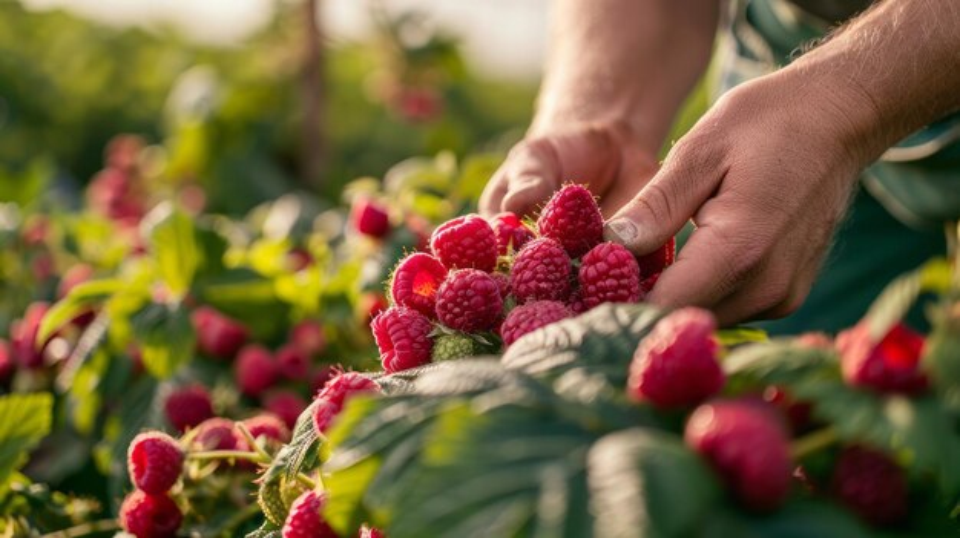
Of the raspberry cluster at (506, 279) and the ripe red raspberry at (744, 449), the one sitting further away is the raspberry cluster.
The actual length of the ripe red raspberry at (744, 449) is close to 25 mm.
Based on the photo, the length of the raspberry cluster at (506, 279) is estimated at 83 mm.
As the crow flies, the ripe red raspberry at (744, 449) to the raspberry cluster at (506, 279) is 135 mm.
